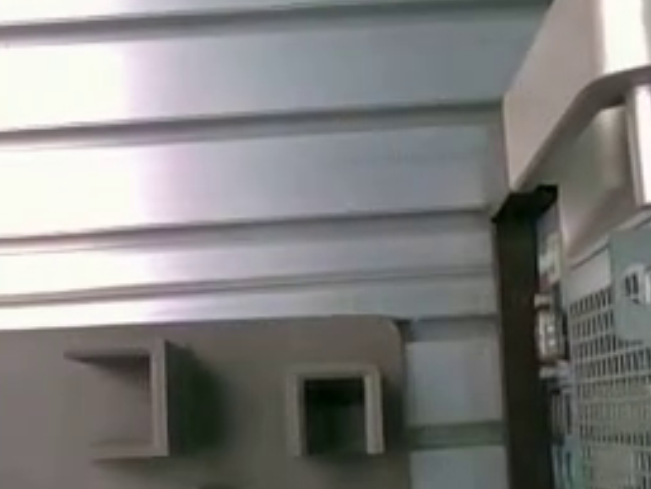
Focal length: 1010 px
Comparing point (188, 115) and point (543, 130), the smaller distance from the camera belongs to point (543, 130).
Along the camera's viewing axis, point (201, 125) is 383 mm out.
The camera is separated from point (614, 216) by 256 mm.
